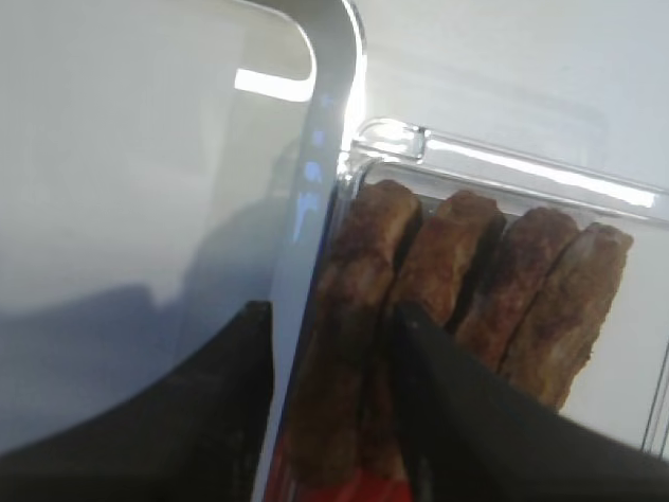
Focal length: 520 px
Relative to the camera, is the point at (50, 18) nearer than the patty @ (349, 346)? Yes or no?
=> no
Please give distance of the patty @ (349, 346) from the point at (572, 270).
=> 7.7 centimeters
Camera-wise, the point at (526, 436) or the point at (321, 103), which is closer?
=> the point at (526, 436)
Tell me the distance between the camera and the point at (350, 405).
=> 12.7 centimeters
Depth estimate for the point at (156, 335), please.
=> 18.3 centimeters
What is the Euclidean distance between the point at (350, 405) and the point at (321, 103)?
=> 10.7 centimeters
Which has the lower depth value, the point at (299, 178) or the point at (572, 270)?
=> the point at (572, 270)
